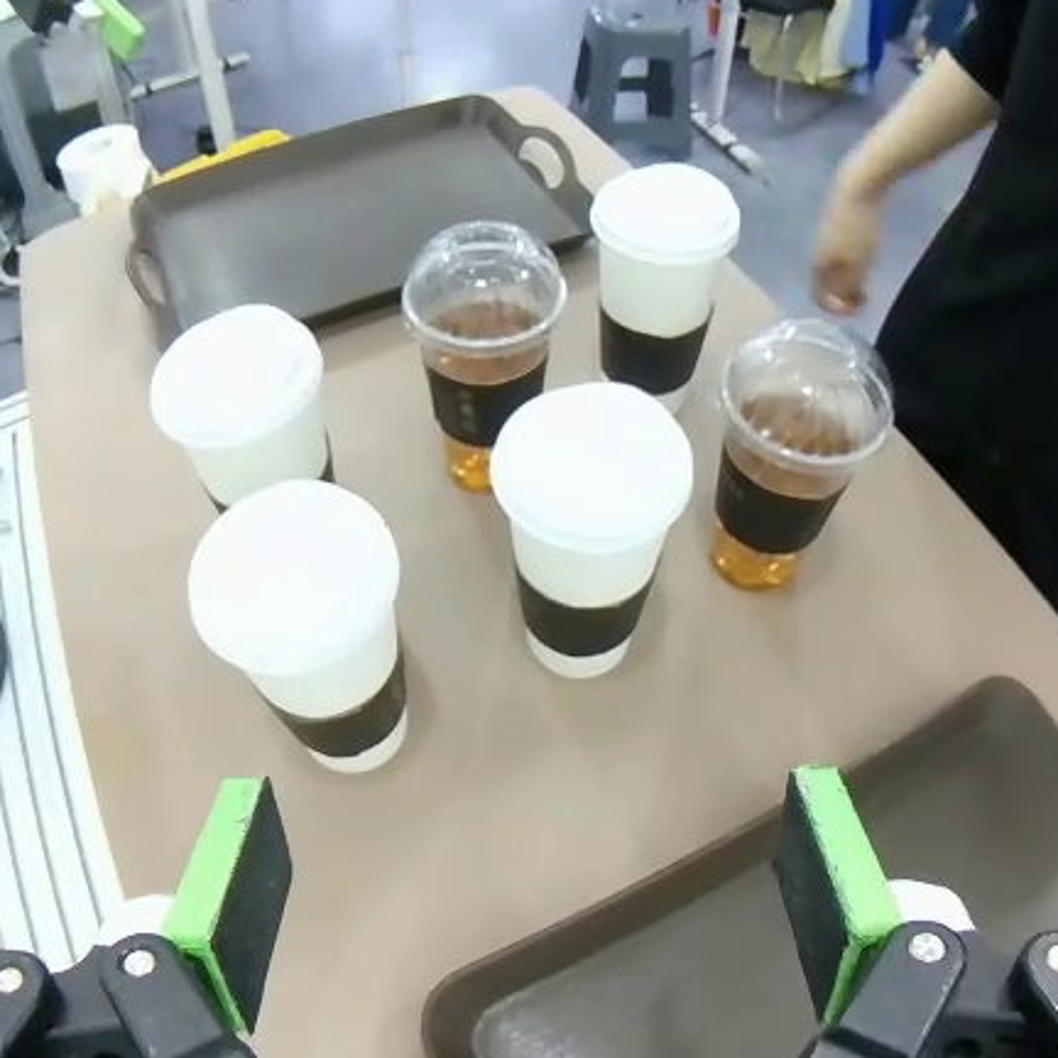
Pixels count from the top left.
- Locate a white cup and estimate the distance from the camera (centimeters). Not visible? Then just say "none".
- (591, 525), 36.8 cm
